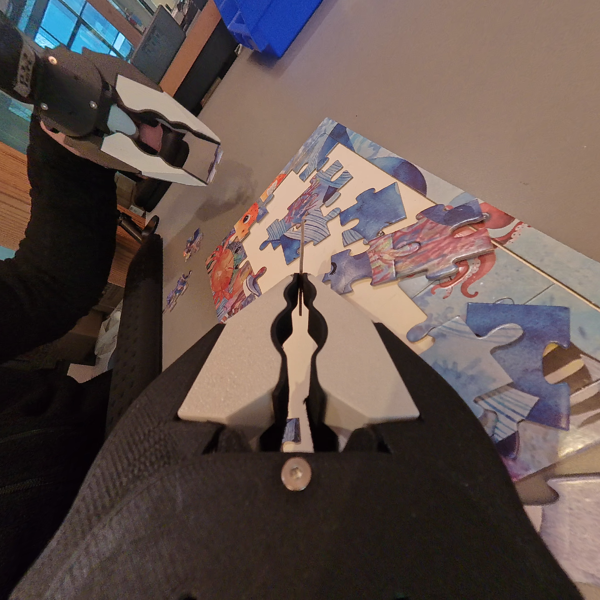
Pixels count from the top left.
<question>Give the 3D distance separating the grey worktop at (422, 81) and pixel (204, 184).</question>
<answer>8.9 inches</answer>
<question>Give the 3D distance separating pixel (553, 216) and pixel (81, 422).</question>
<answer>17.2 inches</answer>
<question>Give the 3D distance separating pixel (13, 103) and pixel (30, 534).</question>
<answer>208.1 inches</answer>
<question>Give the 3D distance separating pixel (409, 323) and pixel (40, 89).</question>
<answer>14.9 inches</answer>
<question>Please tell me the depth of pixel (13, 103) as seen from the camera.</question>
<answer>126.1 inches</answer>
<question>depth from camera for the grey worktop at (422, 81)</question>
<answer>7.7 inches</answer>
